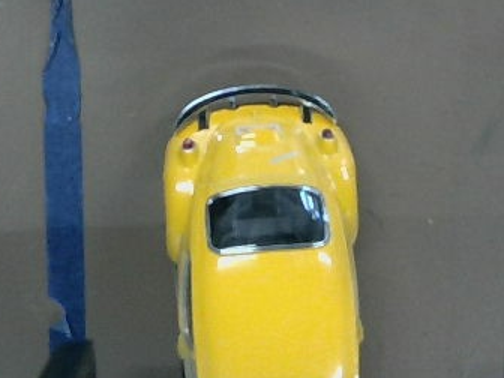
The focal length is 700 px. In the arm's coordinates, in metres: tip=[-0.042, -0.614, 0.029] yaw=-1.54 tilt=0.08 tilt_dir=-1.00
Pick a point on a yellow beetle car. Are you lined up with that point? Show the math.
Yellow beetle car: at (269, 315)
Spot straight below the gripper: (295, 356)
Gap right in the picture ~ -0.007 m
Gap up in the picture ~ 0.013 m
Picture right, in the arm's axes = (cos(yaw), sin(yaw)) = (cos(-1.54), sin(-1.54)) = (0.031, -1.000)
Picture up, in the arm's axes = (-sin(yaw), cos(yaw)) = (1.000, 0.031)
Move = gap right * picture right + gap up * picture up = -0.007 * (0.031, -1.000) + 0.013 * (1.000, 0.031) = (0.013, 0.007) m
Goal = tip + move = (-0.042, -0.614) + (0.013, 0.007) = (-0.029, -0.607) m
Length of the move = sqrt(0.013**2 + 0.007**2) = 0.015 m
Lined up (within 0.02 m)? 0.015 < 0.02, so yes
